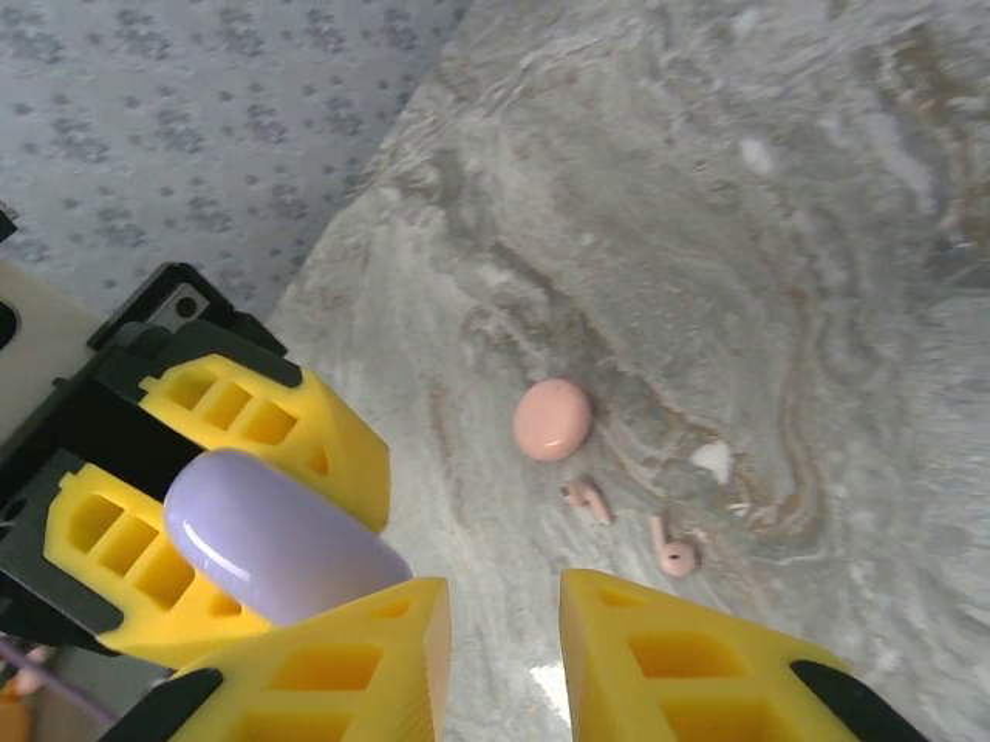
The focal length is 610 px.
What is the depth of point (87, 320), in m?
0.149
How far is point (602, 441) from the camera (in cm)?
34.0
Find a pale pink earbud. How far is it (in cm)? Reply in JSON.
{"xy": [675, 555], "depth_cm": 28.1}
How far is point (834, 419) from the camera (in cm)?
26.6
